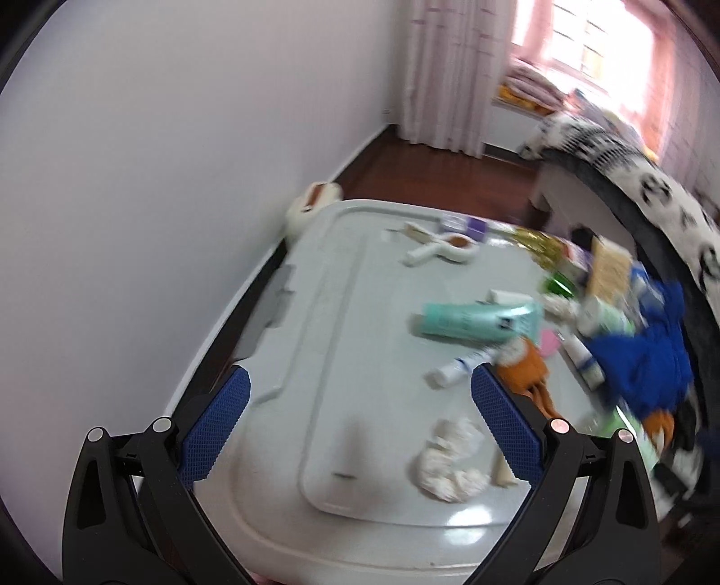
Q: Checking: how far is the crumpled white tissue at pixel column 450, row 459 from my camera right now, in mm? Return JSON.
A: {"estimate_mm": 172}
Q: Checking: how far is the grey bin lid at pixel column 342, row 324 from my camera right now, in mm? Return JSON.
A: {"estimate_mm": 254}
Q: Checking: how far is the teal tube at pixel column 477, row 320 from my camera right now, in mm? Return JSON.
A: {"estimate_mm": 229}
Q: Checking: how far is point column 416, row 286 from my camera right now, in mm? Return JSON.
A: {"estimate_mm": 291}
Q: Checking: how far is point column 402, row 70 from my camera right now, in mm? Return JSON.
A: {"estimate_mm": 1322}
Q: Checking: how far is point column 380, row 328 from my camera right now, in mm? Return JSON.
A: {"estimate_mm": 253}
